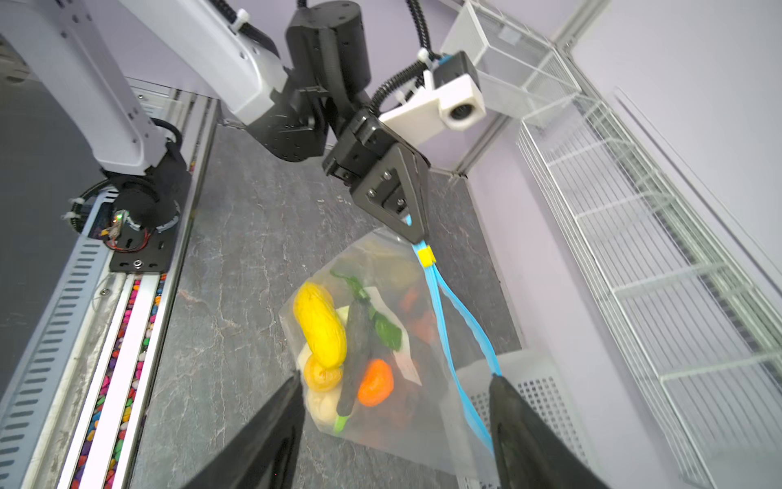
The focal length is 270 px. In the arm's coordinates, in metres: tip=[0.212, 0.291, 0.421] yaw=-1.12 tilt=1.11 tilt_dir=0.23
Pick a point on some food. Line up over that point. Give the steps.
Food: pixel (313, 302)
Spot straight below the gripper: (279, 423)
Gap right in the image ≈ 0.002 m
Gap up in the image ≈ 0.118 m
Image right, in the arm's axes = (cos(yaw), sin(yaw)) = (cos(-1.12), sin(-1.12)) = (0.436, -0.900)
Image up, in the arm's axes = (-sin(yaw), cos(yaw)) = (0.900, 0.436)
Move = gap right × image right + gap up × image up = 0.002 × (0.436, -0.900) + 0.118 × (0.900, 0.436) = (0.107, 0.050) m
Goal = tip + move = (0.212, 0.291) + (0.107, 0.050) = (0.319, 0.341) m
Length of the move = √(0.107² + 0.050²) = 0.118 m
Lined up already (within 0.02 m)? 0.118 ≥ 0.02, so no
